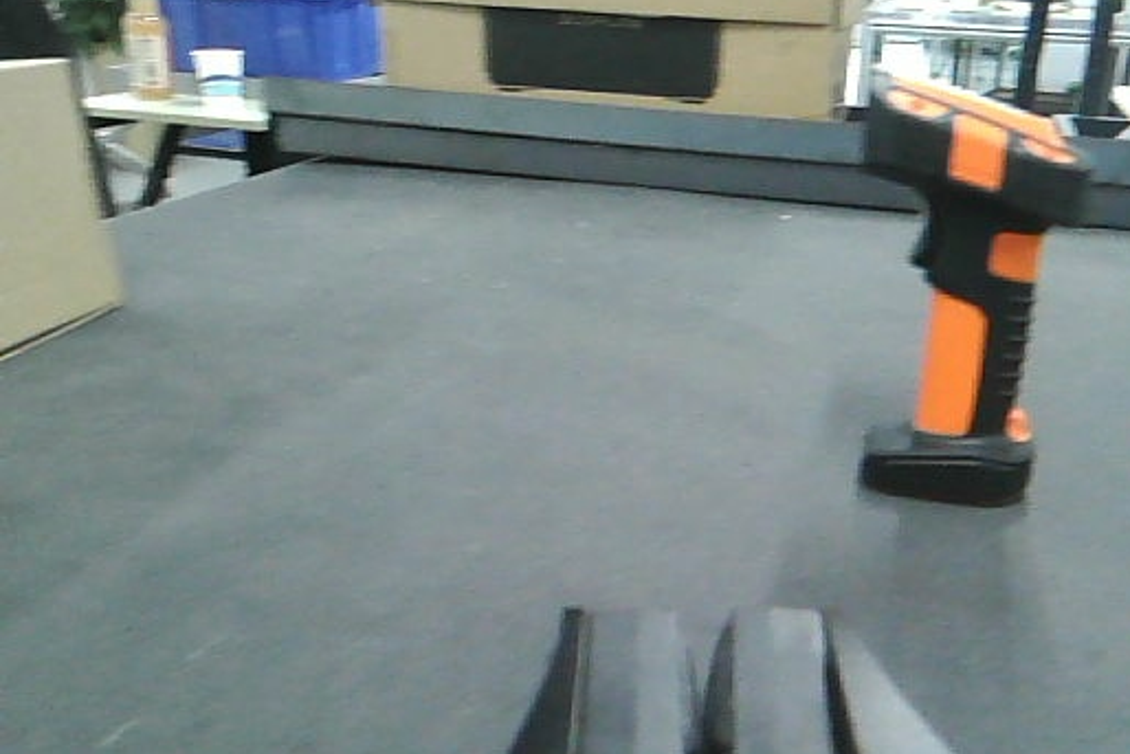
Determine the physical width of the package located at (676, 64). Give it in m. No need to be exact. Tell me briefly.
Approximately 0.09m.
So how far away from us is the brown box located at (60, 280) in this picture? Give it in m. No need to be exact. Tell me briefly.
Approximately 0.66m.
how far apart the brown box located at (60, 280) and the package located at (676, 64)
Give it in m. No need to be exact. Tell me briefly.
0.62m
